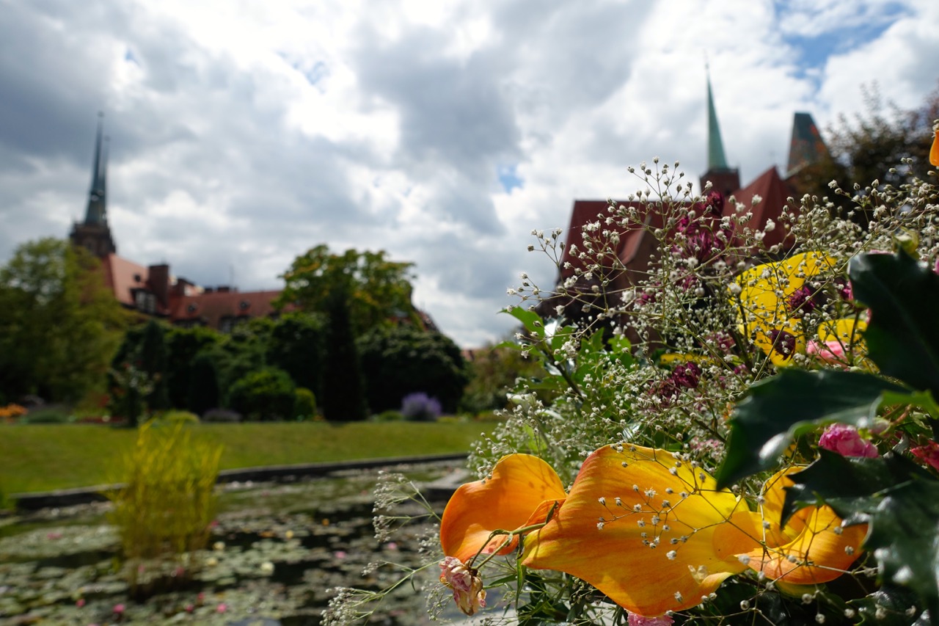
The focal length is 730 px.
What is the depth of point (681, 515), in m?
0.992
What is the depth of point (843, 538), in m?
0.942
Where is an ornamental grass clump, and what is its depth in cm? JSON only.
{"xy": [165, 506], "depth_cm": 436.0}
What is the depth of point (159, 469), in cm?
426.0
